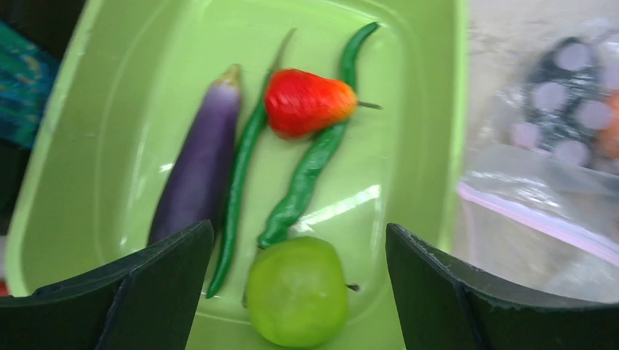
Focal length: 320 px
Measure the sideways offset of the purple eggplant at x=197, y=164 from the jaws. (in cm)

Left 8.5cm.

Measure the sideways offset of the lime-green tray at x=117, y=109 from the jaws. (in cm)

Left 15.5cm.

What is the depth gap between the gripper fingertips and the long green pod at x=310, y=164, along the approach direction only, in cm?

11.0cm.

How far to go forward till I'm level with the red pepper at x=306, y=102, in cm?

13.2cm.

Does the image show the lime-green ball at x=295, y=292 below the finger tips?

Yes.

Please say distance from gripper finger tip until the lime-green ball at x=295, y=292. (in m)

0.075m.

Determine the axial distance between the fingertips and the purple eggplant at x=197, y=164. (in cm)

9.3cm.

